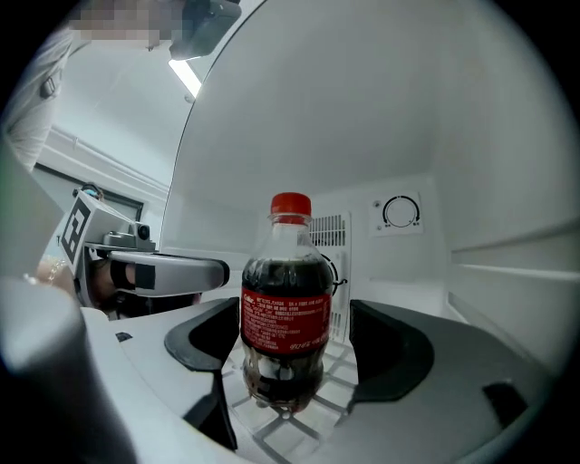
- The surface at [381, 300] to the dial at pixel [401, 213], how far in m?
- approximately 0.107 metres
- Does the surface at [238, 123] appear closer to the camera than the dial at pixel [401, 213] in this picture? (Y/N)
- Y
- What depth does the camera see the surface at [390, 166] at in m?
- approximately 0.130 metres
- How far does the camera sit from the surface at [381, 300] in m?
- approximately 0.137 metres
